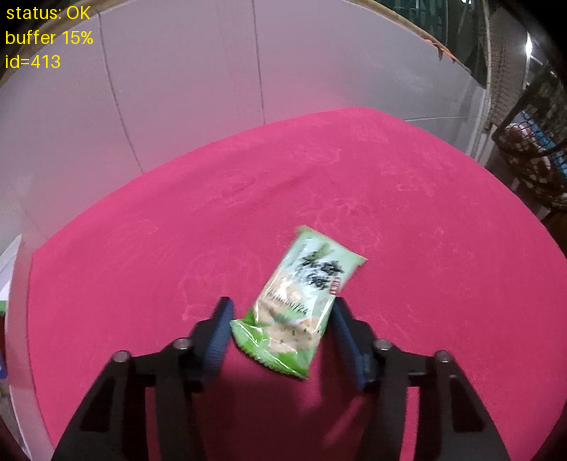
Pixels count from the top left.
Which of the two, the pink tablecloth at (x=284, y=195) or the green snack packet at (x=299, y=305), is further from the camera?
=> The pink tablecloth.
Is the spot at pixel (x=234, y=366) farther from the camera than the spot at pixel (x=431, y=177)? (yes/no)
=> No.
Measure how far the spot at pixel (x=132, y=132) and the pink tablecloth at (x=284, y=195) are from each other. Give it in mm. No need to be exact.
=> 203 mm.
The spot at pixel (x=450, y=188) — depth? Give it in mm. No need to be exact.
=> 190 mm.
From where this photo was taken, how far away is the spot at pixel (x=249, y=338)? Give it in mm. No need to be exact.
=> 104 mm.
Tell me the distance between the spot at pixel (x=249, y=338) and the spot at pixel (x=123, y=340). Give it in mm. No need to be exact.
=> 91 mm.
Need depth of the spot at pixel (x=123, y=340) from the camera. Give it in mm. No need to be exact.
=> 107 mm.
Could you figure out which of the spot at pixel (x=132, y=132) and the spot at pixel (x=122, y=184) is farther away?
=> The spot at pixel (x=122, y=184).
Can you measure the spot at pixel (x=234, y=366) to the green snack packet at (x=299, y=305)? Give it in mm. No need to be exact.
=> 49 mm.
